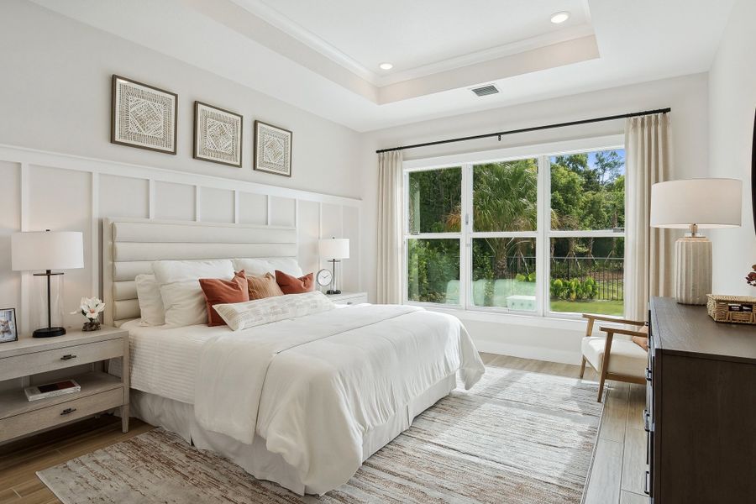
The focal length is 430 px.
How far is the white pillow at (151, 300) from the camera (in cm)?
301.6
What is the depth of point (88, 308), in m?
2.775
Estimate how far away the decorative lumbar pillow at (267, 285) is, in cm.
335.2
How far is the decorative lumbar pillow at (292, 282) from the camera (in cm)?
369.7
